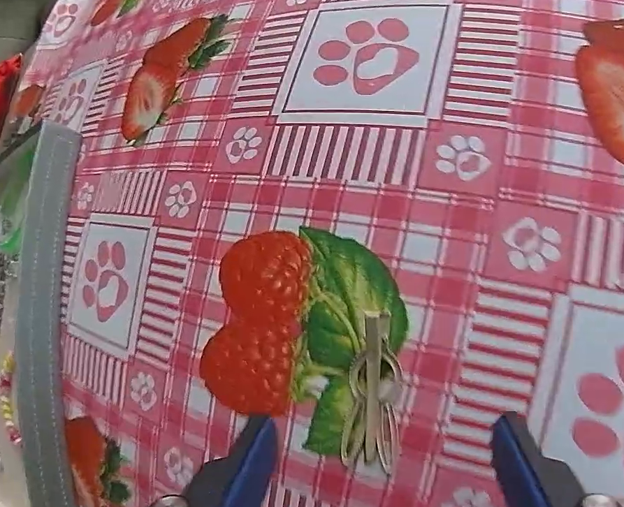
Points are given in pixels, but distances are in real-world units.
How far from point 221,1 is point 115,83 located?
0.310 feet

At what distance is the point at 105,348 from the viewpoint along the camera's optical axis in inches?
8.46

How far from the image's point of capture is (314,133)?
0.18 meters

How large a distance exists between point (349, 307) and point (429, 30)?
0.12 m

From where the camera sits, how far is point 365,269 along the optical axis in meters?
0.15

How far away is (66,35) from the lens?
0.36 metres

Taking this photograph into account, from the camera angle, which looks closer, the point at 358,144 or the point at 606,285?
the point at 606,285

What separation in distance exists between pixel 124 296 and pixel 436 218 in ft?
0.53

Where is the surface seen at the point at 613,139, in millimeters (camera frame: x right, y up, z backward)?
(105, 46, -123)

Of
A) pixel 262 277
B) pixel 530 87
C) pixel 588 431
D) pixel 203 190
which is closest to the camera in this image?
pixel 588 431

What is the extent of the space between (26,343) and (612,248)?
0.29m

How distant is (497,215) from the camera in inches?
5.43

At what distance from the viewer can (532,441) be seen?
0.08 metres

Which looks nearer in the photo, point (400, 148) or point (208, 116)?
point (400, 148)

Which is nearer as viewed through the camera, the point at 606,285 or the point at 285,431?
the point at 606,285

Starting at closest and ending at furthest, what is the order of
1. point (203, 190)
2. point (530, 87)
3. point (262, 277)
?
point (530, 87)
point (262, 277)
point (203, 190)

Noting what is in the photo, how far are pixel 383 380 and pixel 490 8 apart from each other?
16.3cm

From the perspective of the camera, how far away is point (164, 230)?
20.7 centimetres

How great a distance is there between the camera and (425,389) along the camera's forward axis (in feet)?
0.45

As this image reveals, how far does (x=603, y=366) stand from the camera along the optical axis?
4.36 inches

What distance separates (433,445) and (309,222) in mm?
96

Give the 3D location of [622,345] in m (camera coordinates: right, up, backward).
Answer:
(0.099, -0.027, -0.109)

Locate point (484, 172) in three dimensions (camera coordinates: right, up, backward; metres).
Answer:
(0.060, 0.030, -0.143)
